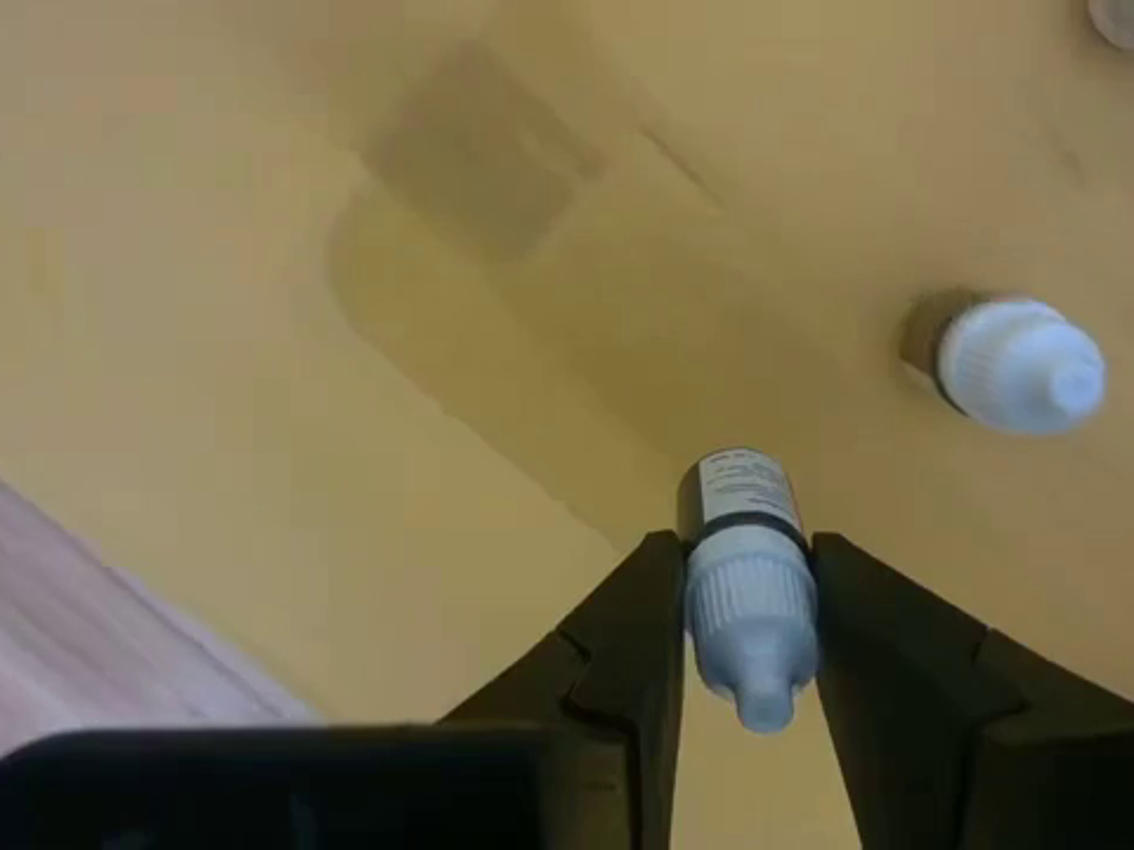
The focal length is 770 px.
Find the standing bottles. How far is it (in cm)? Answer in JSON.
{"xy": [1012, 367], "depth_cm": 9.5}
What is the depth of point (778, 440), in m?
0.14
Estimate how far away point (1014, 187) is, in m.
0.13
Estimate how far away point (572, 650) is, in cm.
7.1
